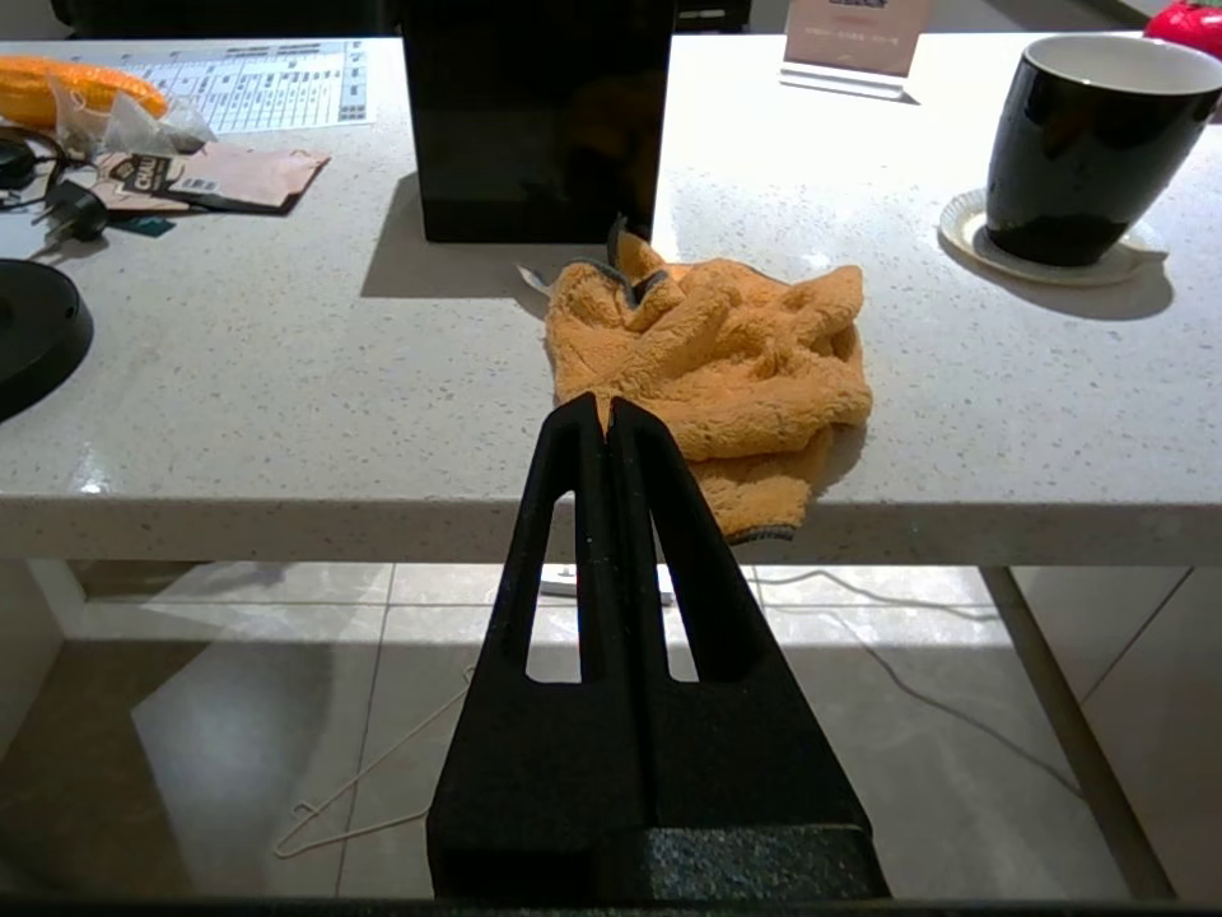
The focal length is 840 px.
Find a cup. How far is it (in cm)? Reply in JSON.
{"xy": [1116, 93], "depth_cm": 39.0}
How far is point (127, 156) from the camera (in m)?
0.57
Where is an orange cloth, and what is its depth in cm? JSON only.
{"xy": [719, 345], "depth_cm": 37.6}
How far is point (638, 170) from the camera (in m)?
0.46
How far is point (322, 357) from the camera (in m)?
0.41
